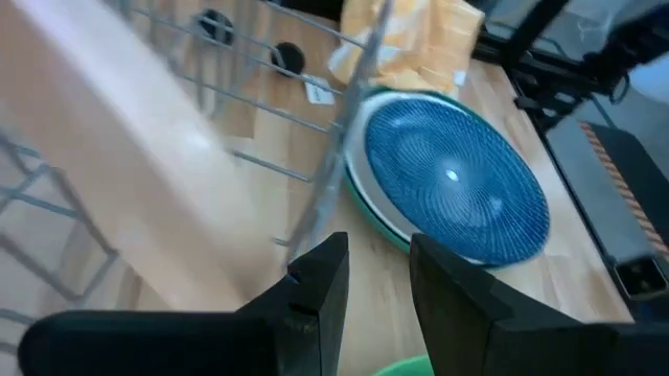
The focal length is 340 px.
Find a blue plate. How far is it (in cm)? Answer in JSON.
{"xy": [456, 181], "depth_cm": 37.8}
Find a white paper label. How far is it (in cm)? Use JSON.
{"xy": [321, 97], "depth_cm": 42.6}
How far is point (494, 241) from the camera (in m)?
0.33
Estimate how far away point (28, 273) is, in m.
0.23
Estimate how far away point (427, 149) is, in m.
0.39
